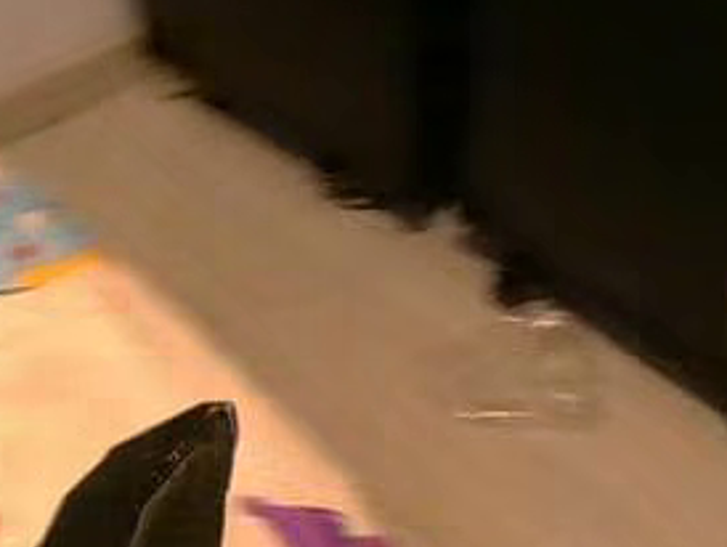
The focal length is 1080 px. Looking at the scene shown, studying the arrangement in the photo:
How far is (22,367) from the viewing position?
0.564 meters

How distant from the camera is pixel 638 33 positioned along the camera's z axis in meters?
0.912

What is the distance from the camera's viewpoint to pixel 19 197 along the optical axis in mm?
685

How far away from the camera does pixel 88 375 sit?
55.6cm

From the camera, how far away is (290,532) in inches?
19.74

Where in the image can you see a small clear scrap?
[518,373]

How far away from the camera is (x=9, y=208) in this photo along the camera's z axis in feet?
2.211

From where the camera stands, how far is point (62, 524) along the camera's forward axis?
8.8 cm

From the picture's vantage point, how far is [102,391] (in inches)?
21.55
